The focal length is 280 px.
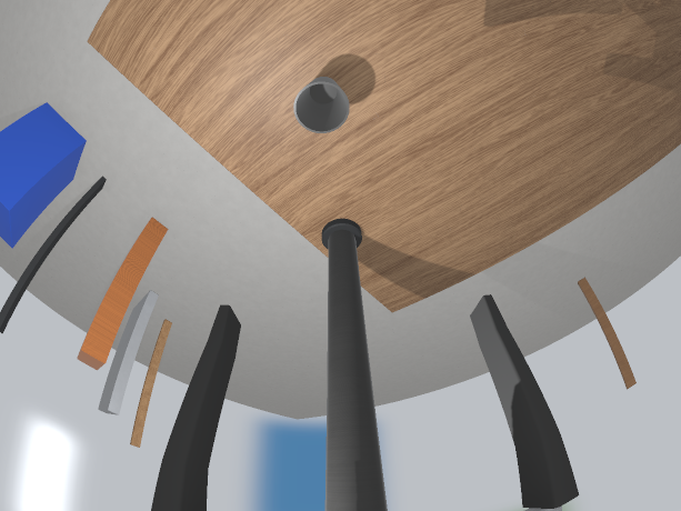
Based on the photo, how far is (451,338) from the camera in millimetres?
2625

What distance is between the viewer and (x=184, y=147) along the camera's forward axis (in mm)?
1130

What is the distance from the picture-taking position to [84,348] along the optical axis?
0.798 meters

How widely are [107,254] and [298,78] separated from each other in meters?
2.167

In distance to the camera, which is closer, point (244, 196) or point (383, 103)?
point (383, 103)

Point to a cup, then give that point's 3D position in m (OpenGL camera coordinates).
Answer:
[321, 106], at (-0.030, 0.242, -0.406)

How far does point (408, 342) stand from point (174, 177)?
242.7cm

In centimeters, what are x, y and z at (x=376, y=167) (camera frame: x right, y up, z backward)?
(6.8, 16.8, -50.8)

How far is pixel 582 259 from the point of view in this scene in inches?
72.81

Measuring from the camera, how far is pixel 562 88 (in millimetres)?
358

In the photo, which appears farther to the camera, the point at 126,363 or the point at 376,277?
the point at 126,363

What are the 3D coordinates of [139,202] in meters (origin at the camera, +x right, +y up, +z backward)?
(-1.195, 0.306, -1.332)

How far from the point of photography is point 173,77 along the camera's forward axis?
0.350 meters

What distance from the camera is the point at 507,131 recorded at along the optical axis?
44.3cm

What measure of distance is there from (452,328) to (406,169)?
2.339 metres

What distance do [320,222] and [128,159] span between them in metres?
1.293

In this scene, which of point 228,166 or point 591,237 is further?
point 591,237

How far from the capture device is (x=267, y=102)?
408mm
